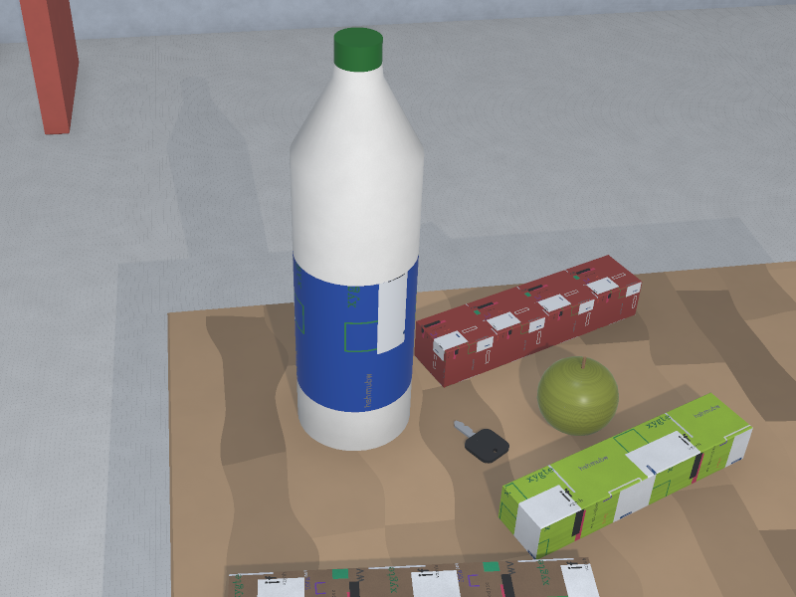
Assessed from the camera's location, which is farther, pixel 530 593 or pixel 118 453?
pixel 118 453

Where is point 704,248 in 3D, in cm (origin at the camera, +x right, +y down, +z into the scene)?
(65.8, -10.8, 225.9)

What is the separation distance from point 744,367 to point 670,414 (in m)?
0.135

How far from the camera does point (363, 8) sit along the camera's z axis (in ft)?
10.191

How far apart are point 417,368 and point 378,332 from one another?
0.150 m

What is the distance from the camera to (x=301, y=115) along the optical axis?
2.674 m

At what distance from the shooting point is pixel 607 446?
0.760m

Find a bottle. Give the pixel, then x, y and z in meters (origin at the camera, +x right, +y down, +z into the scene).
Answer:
(355, 252), at (-0.027, -0.030, 0.684)

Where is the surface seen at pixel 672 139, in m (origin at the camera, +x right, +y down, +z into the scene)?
(0.686, -0.397, 2.639)

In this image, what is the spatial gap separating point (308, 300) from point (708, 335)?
0.387 meters

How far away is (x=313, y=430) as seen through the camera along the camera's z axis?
2.616 feet

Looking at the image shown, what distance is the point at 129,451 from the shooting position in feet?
5.675

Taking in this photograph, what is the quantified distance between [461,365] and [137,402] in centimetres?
110.1

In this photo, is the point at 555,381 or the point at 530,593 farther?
the point at 555,381

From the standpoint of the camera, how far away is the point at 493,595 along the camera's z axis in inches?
26.61

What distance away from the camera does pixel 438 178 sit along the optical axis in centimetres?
245.1

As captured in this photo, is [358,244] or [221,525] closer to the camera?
[358,244]

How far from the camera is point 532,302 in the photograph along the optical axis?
885mm

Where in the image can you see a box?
(622, 475)
